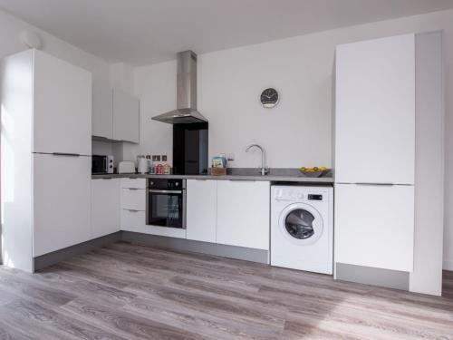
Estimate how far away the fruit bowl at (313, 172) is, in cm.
240.6
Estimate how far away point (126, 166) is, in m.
3.346
